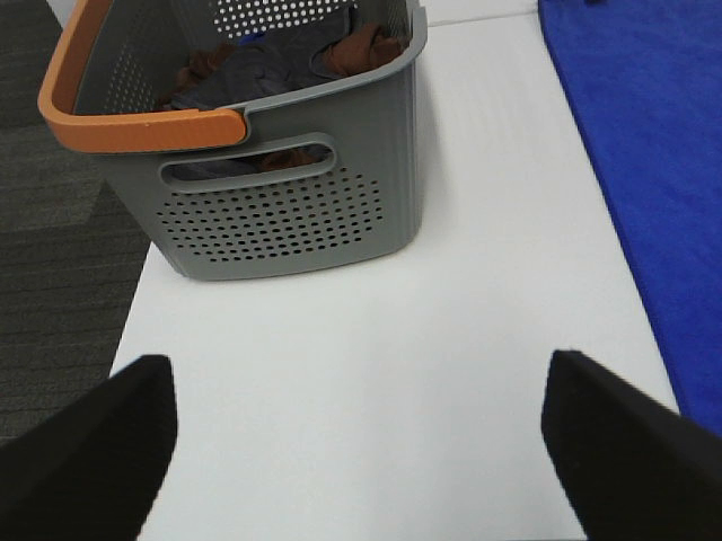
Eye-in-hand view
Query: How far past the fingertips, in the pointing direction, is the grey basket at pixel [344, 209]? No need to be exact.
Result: 31 cm.
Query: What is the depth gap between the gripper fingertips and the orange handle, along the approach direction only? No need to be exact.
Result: 24 cm.
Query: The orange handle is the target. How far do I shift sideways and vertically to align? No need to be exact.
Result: Left 10 cm; up 2 cm.
